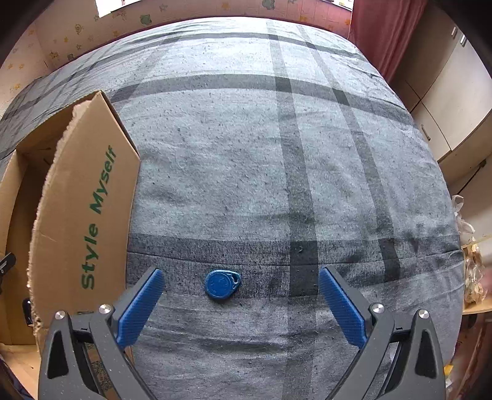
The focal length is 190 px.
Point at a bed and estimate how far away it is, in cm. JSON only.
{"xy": [246, 153], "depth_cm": 21.4}
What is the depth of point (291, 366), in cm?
13.3
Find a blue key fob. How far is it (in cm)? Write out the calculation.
Pixel: (221, 283)
Opposite edges: (204, 284), (240, 284)
Size in the image = 240 - 204 = 36 px
Real size: about 3.2 cm
Depth = focal length * real size / size in the image = 190 * 3.2 / 36 = 16.9 cm
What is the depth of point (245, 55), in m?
0.314
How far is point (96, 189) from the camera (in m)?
0.121
